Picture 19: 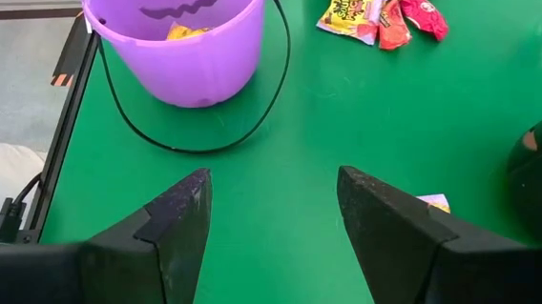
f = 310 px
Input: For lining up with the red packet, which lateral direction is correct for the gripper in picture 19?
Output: right
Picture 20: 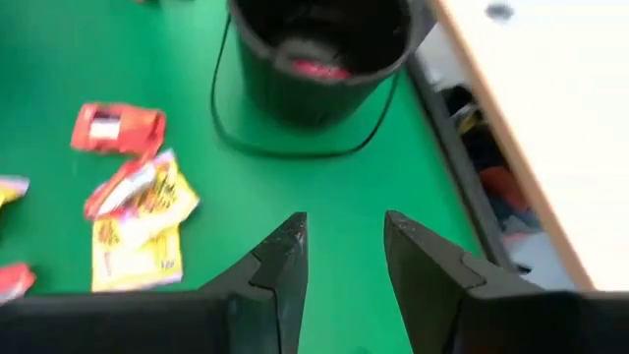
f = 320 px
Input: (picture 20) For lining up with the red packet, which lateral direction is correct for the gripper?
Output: left
